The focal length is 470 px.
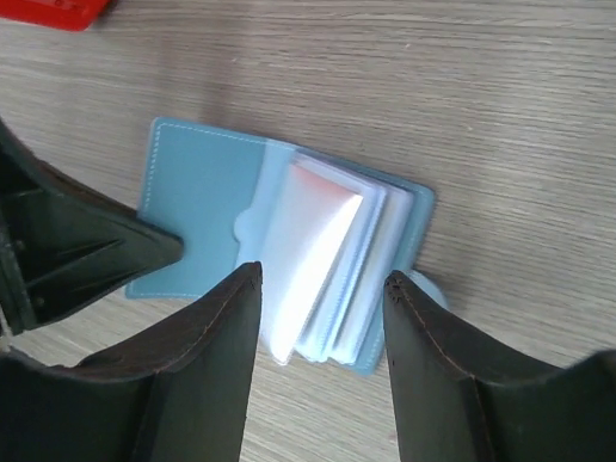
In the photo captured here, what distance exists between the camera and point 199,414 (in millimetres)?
82

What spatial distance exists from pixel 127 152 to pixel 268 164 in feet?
0.42

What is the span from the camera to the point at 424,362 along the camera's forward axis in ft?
0.28

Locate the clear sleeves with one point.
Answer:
[315, 241]

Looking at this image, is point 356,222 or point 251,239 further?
point 251,239

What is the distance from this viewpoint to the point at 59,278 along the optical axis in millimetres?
218

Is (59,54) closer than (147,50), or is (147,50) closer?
(147,50)

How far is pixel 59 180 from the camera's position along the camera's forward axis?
205 mm

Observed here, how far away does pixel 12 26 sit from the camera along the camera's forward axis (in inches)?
14.62

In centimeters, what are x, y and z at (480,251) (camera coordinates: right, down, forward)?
(8.2, 1.0, 21.9)

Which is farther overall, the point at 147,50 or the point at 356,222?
the point at 147,50

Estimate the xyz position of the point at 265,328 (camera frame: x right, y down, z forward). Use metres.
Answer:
(-0.021, 0.050, 0.241)

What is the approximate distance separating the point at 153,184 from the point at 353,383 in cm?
14.8

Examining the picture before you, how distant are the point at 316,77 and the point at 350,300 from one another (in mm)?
122

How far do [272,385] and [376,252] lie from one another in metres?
0.11

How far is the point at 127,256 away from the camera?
0.776 feet

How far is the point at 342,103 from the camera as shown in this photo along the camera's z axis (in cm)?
24.8

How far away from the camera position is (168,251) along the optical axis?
24.8 centimetres
